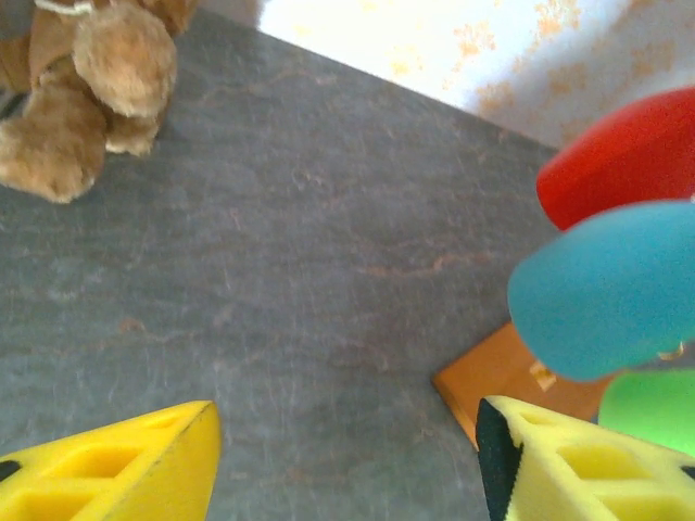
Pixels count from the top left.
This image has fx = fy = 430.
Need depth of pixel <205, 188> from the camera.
I'd estimate 433 millimeters.

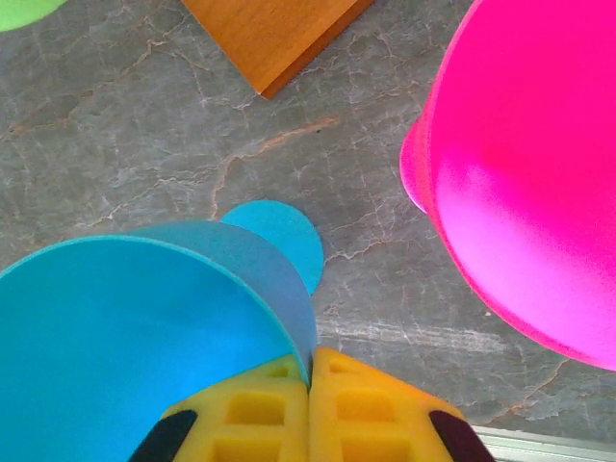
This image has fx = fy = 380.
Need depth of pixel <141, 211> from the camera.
I'd estimate 266 millimeters.

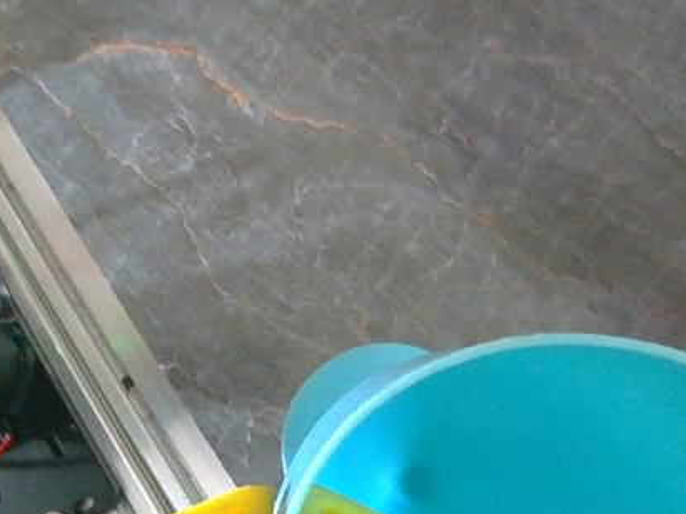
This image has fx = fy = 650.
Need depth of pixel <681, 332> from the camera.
I'd estimate 329 millimeters.

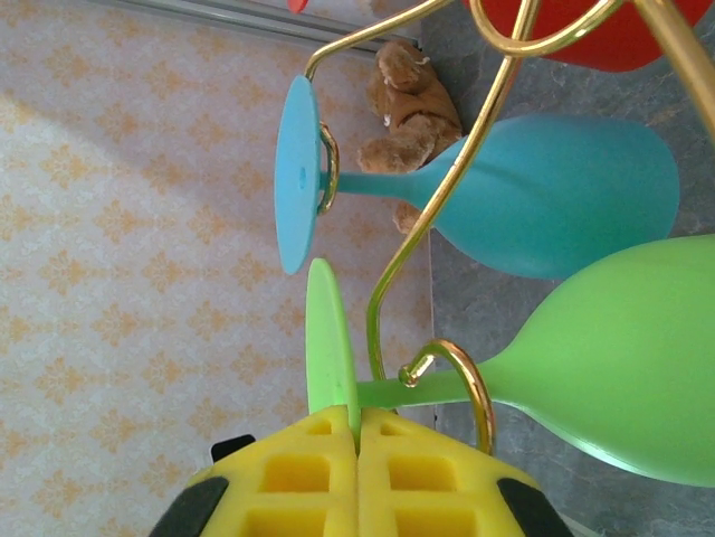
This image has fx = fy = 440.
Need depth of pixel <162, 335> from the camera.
I'd estimate 619 millimeters.

